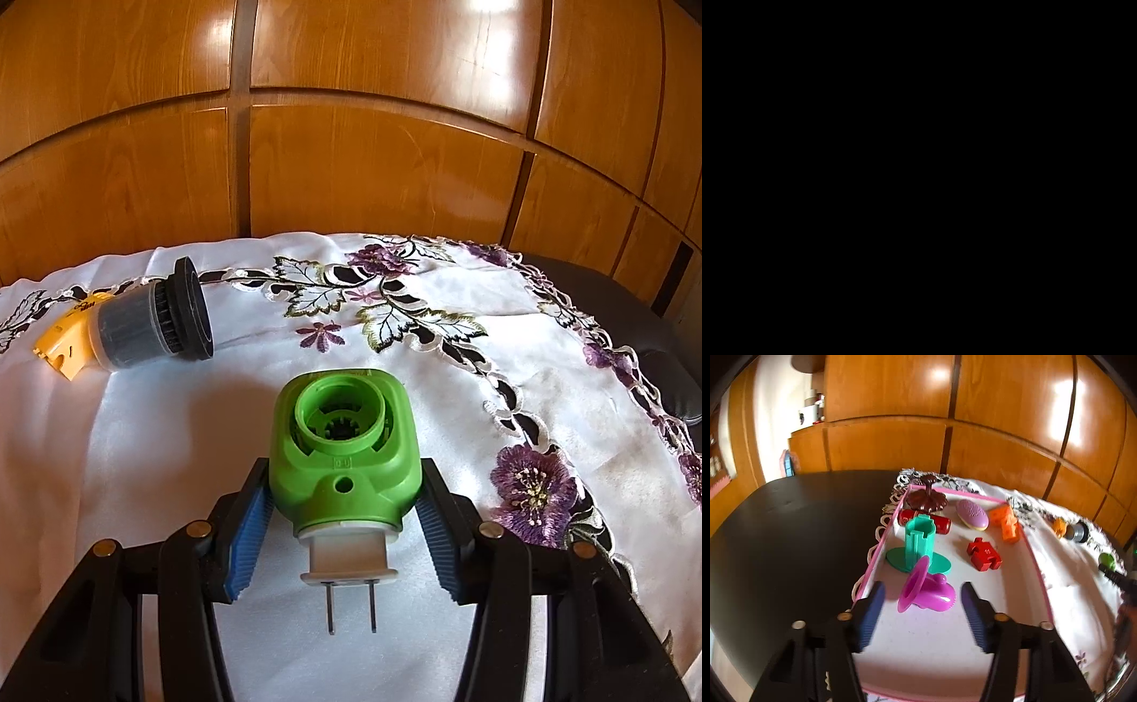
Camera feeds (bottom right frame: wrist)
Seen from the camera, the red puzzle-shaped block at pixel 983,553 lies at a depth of 7.5 inches.
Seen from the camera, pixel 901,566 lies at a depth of 7.1 inches.
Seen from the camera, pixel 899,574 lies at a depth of 7.1 inches.
